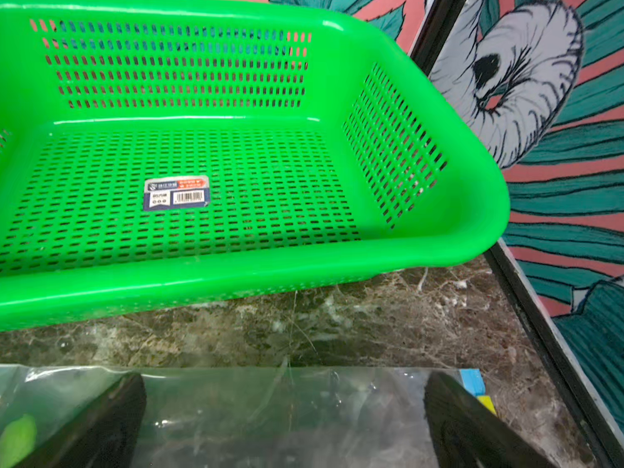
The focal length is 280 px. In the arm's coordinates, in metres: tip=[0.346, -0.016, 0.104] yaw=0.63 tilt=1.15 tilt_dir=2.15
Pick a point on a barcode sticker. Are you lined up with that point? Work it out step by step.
Barcode sticker: pixel (171, 193)
Spot straight below the gripper: (265, 420)
Gap right in the image ≈ -0.090 m
Gap up in the image ≈ 0.152 m
Image right, in the arm's axes = (cos(yaw), sin(yaw)) = (cos(0.63), sin(0.63)) = (0.808, 0.589)
Image up, in the arm's axes = (-sin(yaw), cos(yaw)) = (-0.589, 0.808)
Move = gap right × image right + gap up × image up = -0.090 × (0.808, 0.589) + 0.152 × (-0.589, 0.808) = (-0.162, 0.070) m
Target = tip + move = (0.346, -0.016) + (-0.162, 0.070) = (0.184, 0.054) m
Distance to move = √((-0.162)² + 0.070²) = 0.176 m
Lined up (within 0.02 m)? 0.176 ≥ 0.02, so no
